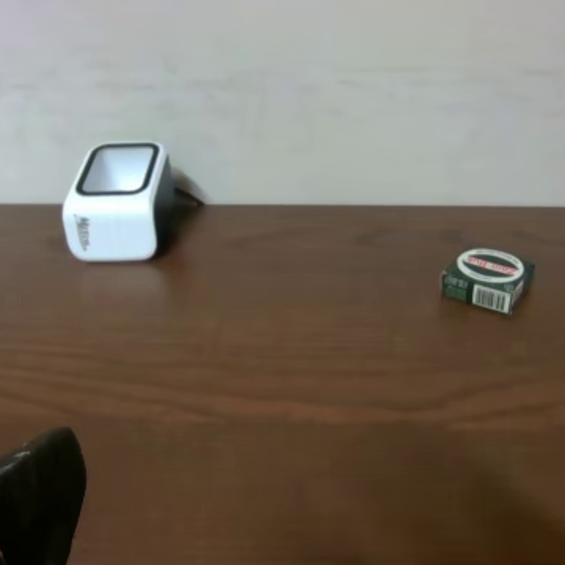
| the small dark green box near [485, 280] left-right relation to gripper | right |
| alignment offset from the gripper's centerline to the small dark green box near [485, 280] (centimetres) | 12.8 right / 10.5 down |
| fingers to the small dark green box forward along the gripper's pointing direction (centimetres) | 31.7 |
